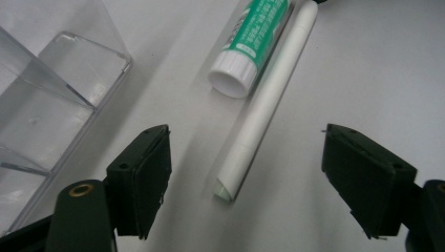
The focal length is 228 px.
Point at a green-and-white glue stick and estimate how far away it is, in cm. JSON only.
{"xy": [254, 39], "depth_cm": 12.8}
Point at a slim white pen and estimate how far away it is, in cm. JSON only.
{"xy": [268, 105], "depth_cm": 13.2}
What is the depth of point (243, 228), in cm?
11.4
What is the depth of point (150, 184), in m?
0.07
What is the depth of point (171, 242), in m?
0.11
